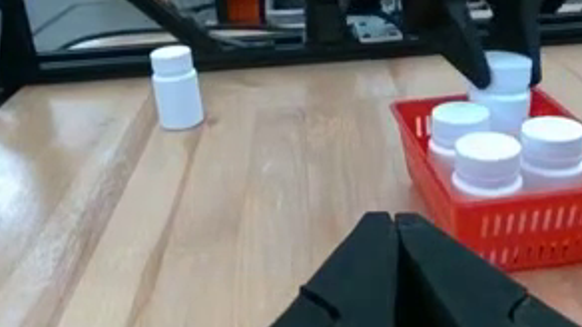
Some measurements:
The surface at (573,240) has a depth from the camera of 0.352 m.
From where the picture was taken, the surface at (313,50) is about 0.739 m away.
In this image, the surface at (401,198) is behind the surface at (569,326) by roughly 0.390 m.
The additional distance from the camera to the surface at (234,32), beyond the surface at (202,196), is 0.347 m.
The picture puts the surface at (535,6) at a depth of 0.421 m.
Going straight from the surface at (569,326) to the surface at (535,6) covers 0.400 m.
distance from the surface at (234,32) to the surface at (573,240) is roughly 0.575 m
